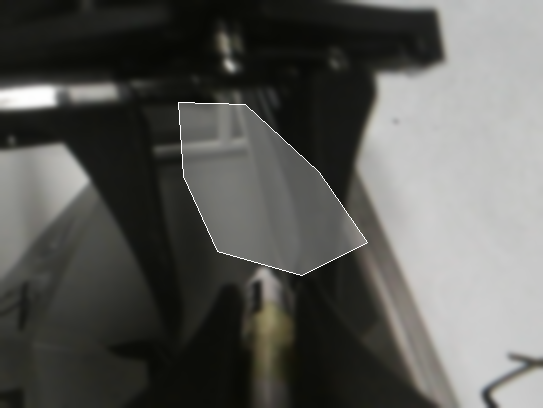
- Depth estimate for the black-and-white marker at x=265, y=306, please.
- 4.0 inches.
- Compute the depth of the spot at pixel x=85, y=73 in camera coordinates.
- 4.8 inches.
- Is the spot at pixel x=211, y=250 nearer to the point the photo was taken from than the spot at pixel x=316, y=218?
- Nope.
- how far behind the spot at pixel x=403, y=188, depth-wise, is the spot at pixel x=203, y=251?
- 40.0 inches.
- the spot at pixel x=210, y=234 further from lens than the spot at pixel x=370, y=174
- Yep.
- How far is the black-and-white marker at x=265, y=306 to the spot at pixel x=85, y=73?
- 3.2 inches.
